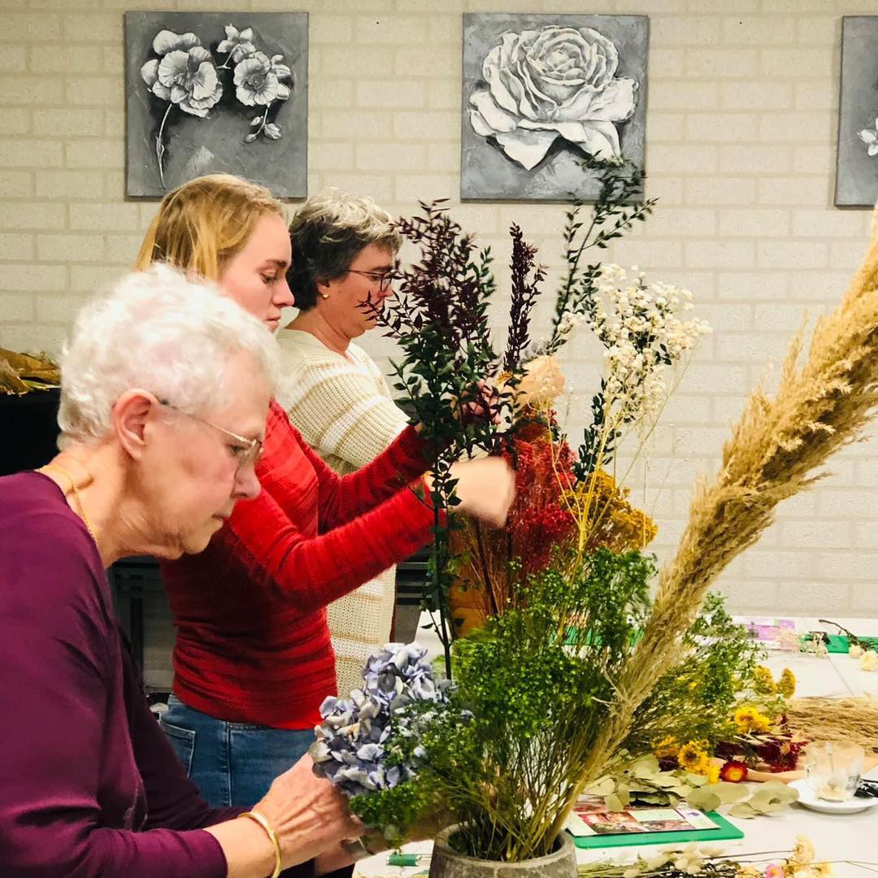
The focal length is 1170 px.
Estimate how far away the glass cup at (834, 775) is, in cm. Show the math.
Opposite edges: (834, 742), (834, 802)
True size ≈ 8.7 cm
Size in the image = 802 − 742 = 60 px
Distance from the camera = focal length × true size / size in the image = 1170 × 8.7 / 60 = 169.7 cm
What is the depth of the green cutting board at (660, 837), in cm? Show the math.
Opposite edges: (569, 835), (732, 823)
True size ≈ 21.5 cm
Size in the image = √((732 − 569)² + (835 − 823)²) = 163 px
Distance from the camera = focal length × true size / size in the image = 1170 × 21.5 / 163 = 154.3 cm
